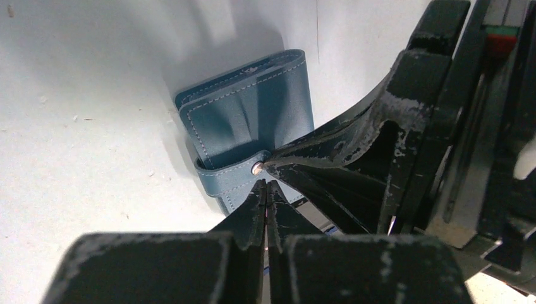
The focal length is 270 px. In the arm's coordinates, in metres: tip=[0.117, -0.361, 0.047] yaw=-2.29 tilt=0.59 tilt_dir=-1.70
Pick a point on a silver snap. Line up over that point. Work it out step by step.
Silver snap: at (257, 167)
Spot straight below the gripper: (250, 168)
Error right in the image ≈ 0.004 m
Error up in the image ≈ 0.000 m
Image right, in the arm's axes = (cos(yaw), sin(yaw)) = (cos(-2.29), sin(-2.29)) = (-0.659, -0.752)
Image up, in the arm's axes = (-sin(yaw), cos(yaw)) = (0.752, -0.659)
Move = error right * image right + error up * image up = 0.004 * (-0.659, -0.752) + 0.000 * (0.752, -0.659) = (-0.003, -0.003) m
Goal = tip + move = (0.117, -0.361) + (-0.003, -0.003) = (0.114, -0.364) m
Distance to move = sqrt((-0.003)^2 + (-0.003)^2) = 0.004 m
Lined up before moving (within 0.02 m)? 0.004 < 0.02, so yes
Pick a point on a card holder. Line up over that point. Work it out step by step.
Card holder: at (246, 112)
Spot straight below the gripper: (250, 168)
Error right in the image ≈ 0.001 m
Error up in the image ≈ 0.035 m
Image right, in the arm's axes = (cos(yaw), sin(yaw)) = (cos(-2.29), sin(-2.29)) = (-0.659, -0.752)
Image up, in the arm's axes = (-sin(yaw), cos(yaw)) = (0.752, -0.659)
Move = error right * image right + error up * image up = 0.001 * (-0.659, -0.752) + 0.035 * (0.752, -0.659) = (0.026, -0.024) m
Goal = tip + move = (0.117, -0.361) + (0.026, -0.024) = (0.143, -0.385) m
Distance to move = sqrt(0.026^2 + (-0.024)^2) = 0.035 m
Lined up before moving (within 0.02 m)? 0.035 >= 0.02, so no
